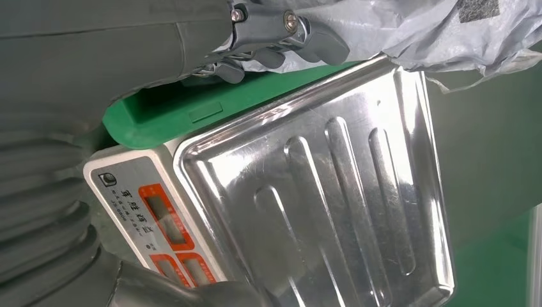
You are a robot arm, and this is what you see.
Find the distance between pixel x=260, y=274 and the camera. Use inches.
8.7 inches

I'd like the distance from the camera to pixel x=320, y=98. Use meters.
0.205 meters

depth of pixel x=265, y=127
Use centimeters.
19.2 centimeters

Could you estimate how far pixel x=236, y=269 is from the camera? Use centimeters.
20.9 centimeters

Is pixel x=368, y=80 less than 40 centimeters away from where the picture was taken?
Yes

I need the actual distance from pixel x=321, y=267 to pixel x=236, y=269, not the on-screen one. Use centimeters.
8.1 centimeters

